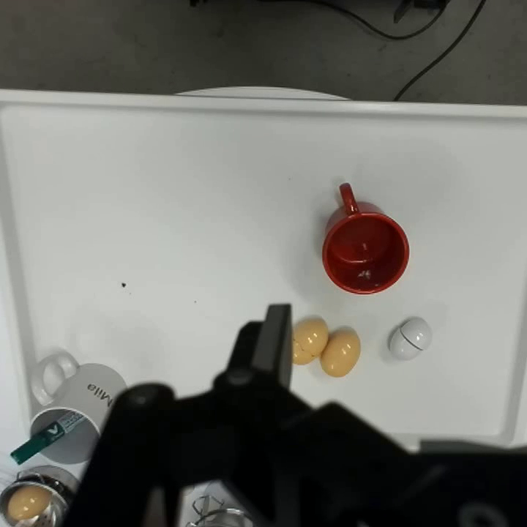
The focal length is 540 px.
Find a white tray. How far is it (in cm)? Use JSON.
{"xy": [162, 192], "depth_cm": 62.3}
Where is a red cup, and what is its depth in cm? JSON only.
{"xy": [364, 253], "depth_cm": 63.6}
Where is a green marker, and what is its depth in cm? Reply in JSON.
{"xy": [58, 429], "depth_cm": 65.3}
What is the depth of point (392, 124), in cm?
60.0
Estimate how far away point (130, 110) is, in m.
0.59
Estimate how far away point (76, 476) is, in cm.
78.0
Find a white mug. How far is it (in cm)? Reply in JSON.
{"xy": [91, 385], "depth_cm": 66.7}
